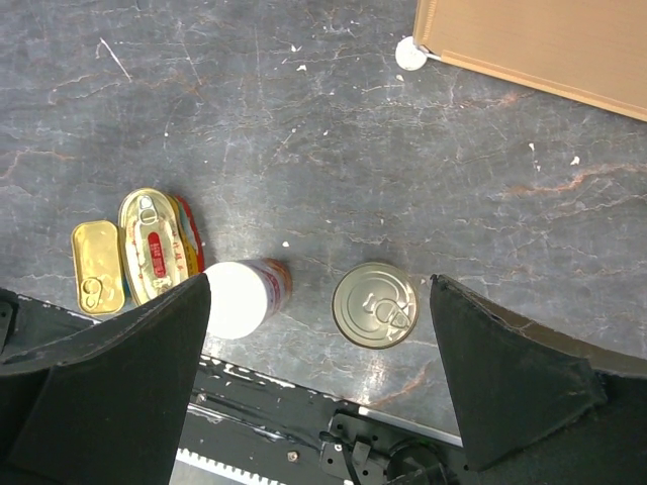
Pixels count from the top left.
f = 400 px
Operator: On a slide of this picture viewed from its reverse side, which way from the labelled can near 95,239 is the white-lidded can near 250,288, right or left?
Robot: Left.
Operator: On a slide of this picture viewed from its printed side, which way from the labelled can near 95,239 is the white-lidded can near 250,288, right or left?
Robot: Right.
